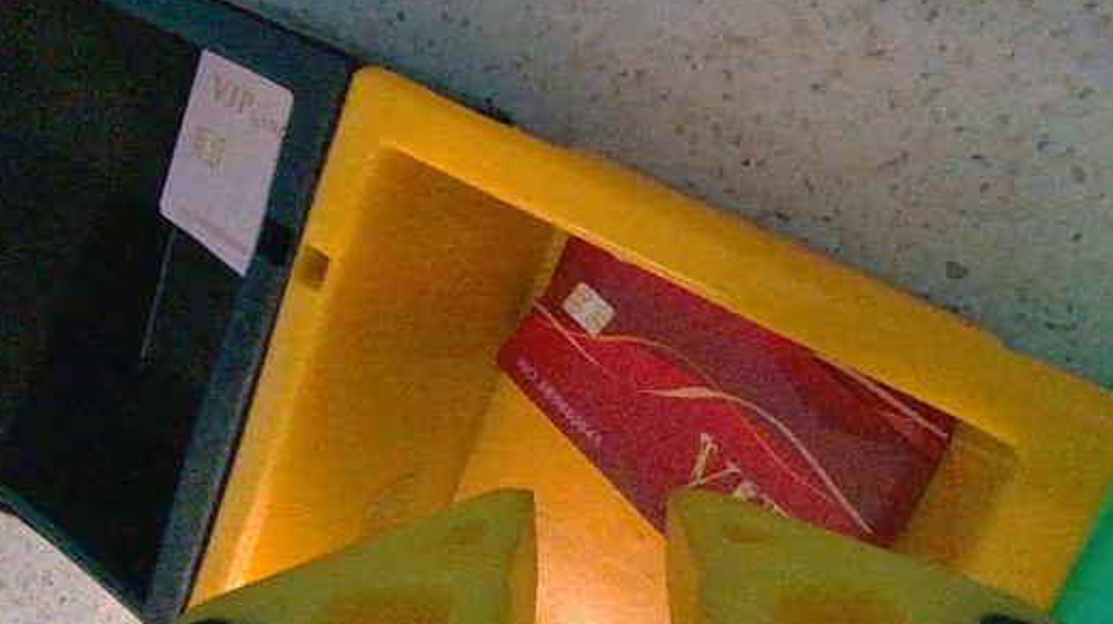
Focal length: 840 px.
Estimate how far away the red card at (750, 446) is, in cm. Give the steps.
Actual size ≈ 9.3 cm
Edge pixels: (516, 334), (903, 519)
Apparent size = sqrt((903 - 516)^2 + (519 - 334)^2) = 429 px
Depth = focal length * actual size / apparent size = 840 * 9.3 / 429 = 18.2 cm
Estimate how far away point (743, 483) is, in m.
0.18
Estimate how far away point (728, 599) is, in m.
0.07
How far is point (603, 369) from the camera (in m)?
0.19
